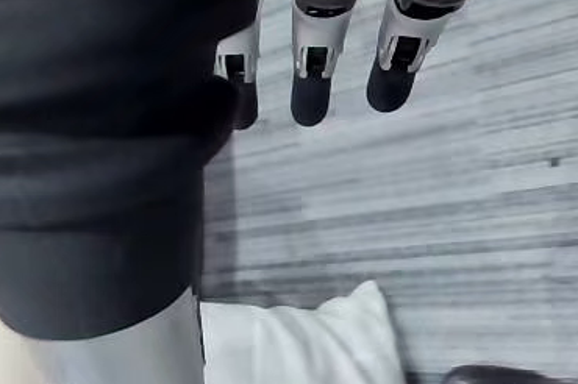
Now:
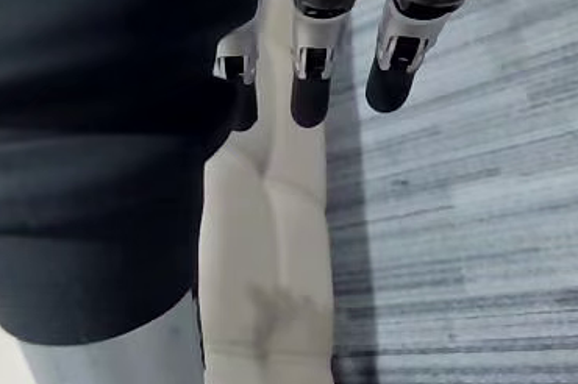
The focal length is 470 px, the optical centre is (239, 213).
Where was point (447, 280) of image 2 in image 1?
[287, 202]
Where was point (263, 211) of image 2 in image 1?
hidden
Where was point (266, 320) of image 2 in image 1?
hidden
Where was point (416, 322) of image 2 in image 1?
[261, 238]
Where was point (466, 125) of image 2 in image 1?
hidden
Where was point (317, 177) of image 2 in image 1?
hidden
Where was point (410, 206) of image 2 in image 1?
[264, 137]
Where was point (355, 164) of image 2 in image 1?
hidden
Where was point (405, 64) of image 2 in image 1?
on the gripper
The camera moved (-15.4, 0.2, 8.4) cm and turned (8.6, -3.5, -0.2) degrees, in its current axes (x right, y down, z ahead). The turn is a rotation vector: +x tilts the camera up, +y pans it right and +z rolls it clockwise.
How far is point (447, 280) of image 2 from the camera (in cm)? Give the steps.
In image 1: (287, 202)
Lens distortion: small
Corrected for the turn = (287, 202) rotated by (-8.6, 3.5, 0.2) degrees = (317, 273)
Disparity in x = 317 - 447 = -130 px
Pixels from centre = 317 - 239 = 78 px
Depth = (focal length · move right - pixels from centre · move ahead) / disparity = (470 · (-15.4) - 78 · 8.4) / (-130) = (-7238 - 655.2) / (-130) = -7893.2 / (-130) = 60.7 cm
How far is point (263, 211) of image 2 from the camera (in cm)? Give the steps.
In image 1: hidden, so can't triangulate
Depth ≈ 55.6 cm
